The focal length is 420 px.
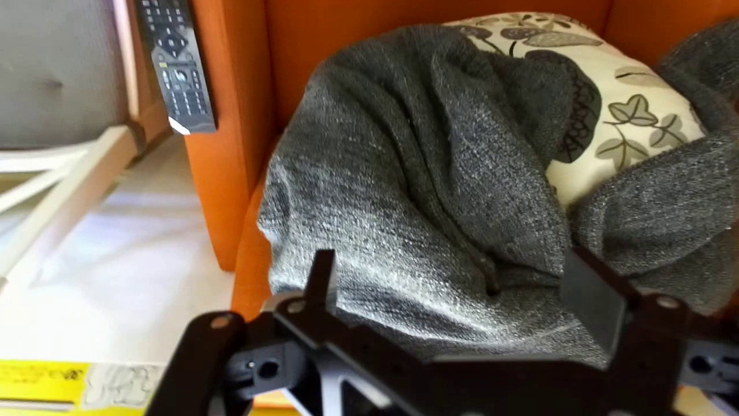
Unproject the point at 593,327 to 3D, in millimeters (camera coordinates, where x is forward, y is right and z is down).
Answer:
(139, 72, 38)

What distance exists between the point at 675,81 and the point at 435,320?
14.27 inches

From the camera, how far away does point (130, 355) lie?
26.14 inches

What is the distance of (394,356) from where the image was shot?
89 mm

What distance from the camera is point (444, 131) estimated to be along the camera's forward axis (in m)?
0.383

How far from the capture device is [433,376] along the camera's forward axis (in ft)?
0.265

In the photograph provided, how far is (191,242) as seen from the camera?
0.778 metres

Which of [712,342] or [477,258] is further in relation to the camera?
[477,258]

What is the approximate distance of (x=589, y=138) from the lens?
1.356 ft

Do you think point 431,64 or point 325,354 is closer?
point 325,354

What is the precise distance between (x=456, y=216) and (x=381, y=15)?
0.415 m

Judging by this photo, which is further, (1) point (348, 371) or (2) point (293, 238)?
(2) point (293, 238)

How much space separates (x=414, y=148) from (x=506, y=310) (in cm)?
17.0

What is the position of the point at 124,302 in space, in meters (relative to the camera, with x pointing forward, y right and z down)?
(0.713, -0.417, 0.155)

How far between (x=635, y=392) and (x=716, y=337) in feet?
0.184

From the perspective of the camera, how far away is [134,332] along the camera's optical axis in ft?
2.244

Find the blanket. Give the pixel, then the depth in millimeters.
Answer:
(376,191), 361 millimeters

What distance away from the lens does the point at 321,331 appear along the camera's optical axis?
0.102 m
